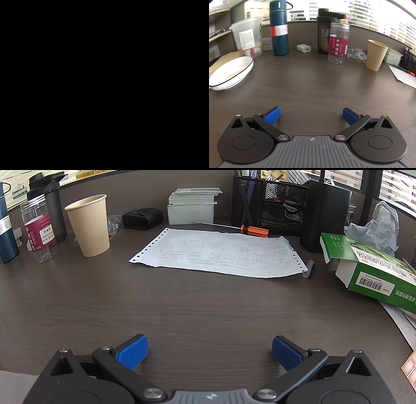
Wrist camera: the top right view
What's the range from the camera to the plastic cup @ (248, 39)? Answer: 28.6 centimetres
hey which is further back, the surface at (244, 44) or the dark wooden desk @ (312, 82) Answer: the surface at (244, 44)
I want to know how far the white bowl @ (231, 73) is from the camera. Answer: 25.8 centimetres
Distance, the surface at (322, 67) to the white bowl @ (231, 73)? Answer: 32.5 centimetres
distance from camera to the surface at (262, 71)? Answer: 26.8 centimetres
What distance separates the surface at (348, 106) from the camera? Answer: 17.0 centimetres
